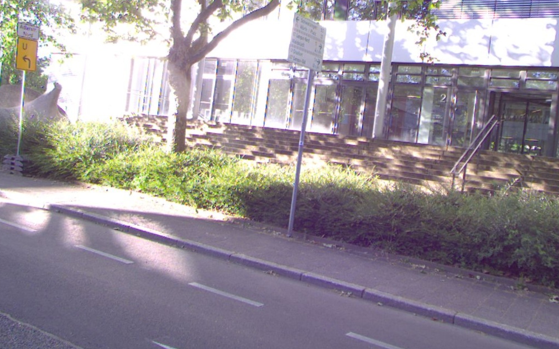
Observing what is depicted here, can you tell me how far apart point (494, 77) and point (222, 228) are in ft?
56.0

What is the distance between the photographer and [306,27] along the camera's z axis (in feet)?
28.7

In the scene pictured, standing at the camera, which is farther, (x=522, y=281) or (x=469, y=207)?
(x=469, y=207)

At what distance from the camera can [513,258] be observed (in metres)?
7.62

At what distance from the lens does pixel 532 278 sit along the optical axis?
7.45 metres

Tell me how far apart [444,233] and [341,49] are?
53.3ft

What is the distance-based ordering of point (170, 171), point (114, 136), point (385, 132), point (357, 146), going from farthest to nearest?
point (385, 132) → point (357, 146) → point (114, 136) → point (170, 171)

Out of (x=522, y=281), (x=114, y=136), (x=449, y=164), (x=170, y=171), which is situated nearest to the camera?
(x=522, y=281)

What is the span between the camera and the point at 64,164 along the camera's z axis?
12.7 metres

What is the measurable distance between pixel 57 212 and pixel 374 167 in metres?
9.50

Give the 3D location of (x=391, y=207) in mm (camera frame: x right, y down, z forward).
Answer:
(1864, 523, 9039)

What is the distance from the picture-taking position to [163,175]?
37.3 ft

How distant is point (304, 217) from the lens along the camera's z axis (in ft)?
31.0

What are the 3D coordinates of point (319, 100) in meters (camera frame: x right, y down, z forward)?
(2.17, -3.83, 29.10)

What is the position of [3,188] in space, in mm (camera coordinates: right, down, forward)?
(-5566, 256, 11173)

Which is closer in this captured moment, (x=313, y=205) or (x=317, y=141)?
(x=313, y=205)

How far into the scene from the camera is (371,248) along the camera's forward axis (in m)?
8.80

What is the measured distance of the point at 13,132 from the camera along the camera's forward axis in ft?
45.1

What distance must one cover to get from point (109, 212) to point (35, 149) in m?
4.86

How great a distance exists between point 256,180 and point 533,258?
5027 millimetres

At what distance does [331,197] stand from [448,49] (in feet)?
44.6

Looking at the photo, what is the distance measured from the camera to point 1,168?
14.3 m
